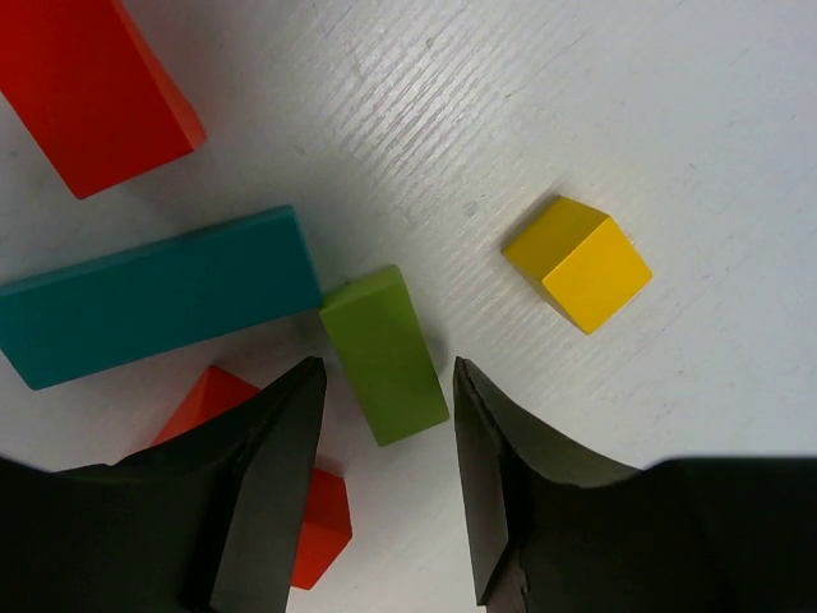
If a text caption were centered exactly between the teal bar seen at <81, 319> and the yellow cube seen at <575, 254>, on which side of the caption would the teal bar be: left or right?
Left
Is the left half of the image free of the teal bar?
No
In an upside-down mirrored copy of this picture, flipped only top to bottom, which half holds the yellow cube seen at <575, 254>: left or right?
Right
If the red block seen at <83, 79> gets towed away from the middle of the image, which side goes first, right or left?
Left
